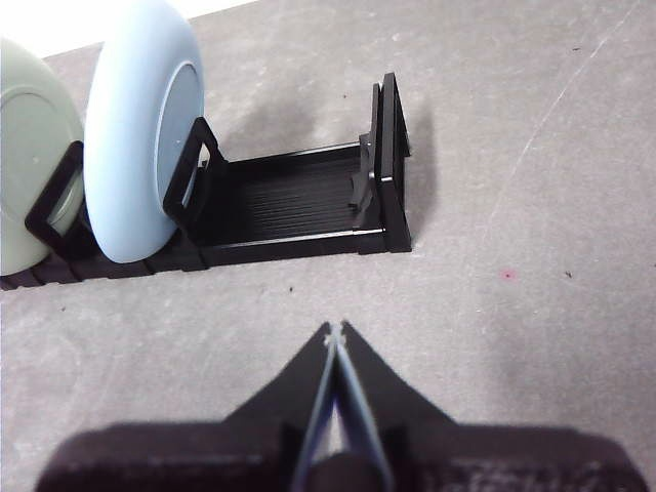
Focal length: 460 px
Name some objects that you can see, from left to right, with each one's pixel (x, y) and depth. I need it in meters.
- light green plate: [39, 119]; 0.390 m
- black dish rack: [350, 197]; 0.395 m

